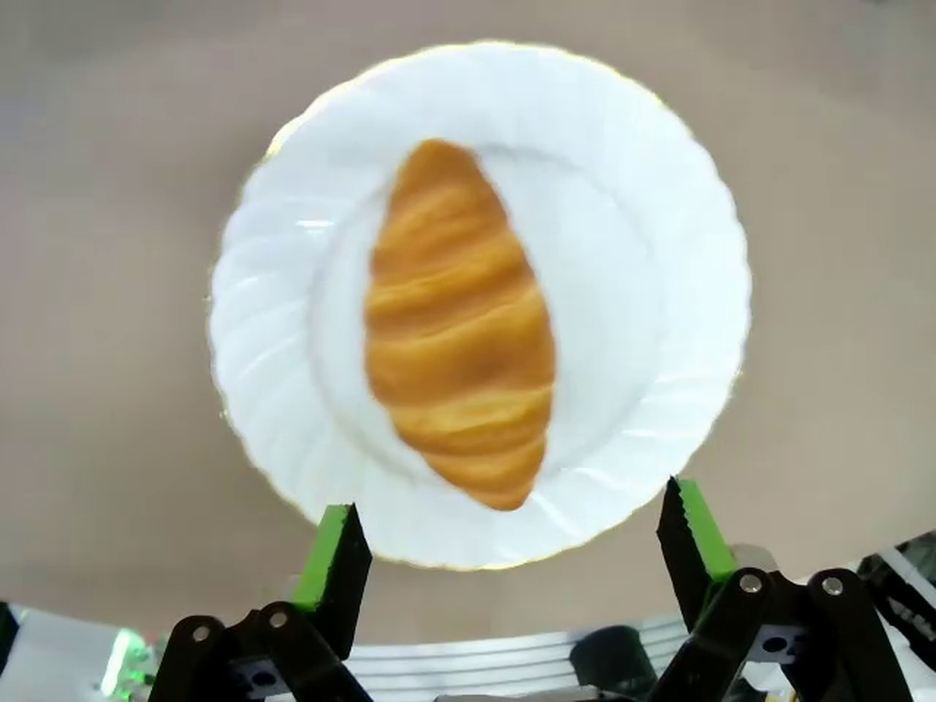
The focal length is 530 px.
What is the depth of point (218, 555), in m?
0.24
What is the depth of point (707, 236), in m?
0.20
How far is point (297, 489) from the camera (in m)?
0.22
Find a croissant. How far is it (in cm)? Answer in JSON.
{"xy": [459, 347], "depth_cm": 17.0}
